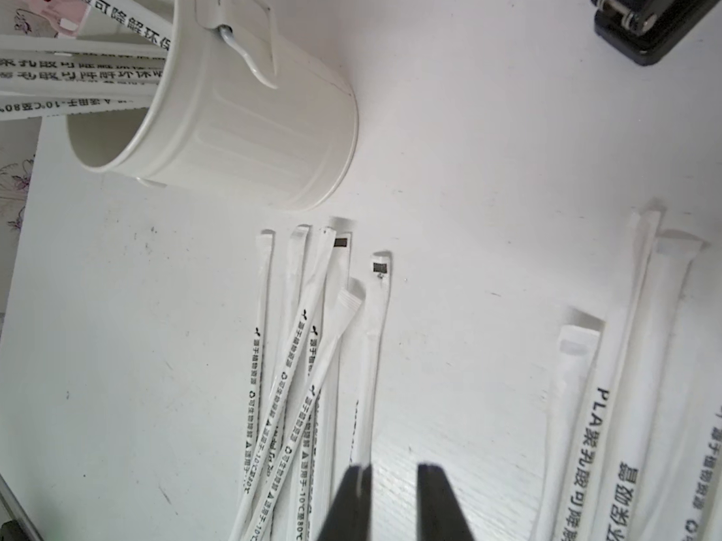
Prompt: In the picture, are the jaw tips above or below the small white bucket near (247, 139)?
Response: below

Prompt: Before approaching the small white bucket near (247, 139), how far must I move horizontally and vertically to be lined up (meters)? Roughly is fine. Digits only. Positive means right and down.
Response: [-0.07, -0.04]

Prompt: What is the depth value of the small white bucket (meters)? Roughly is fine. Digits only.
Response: 0.20

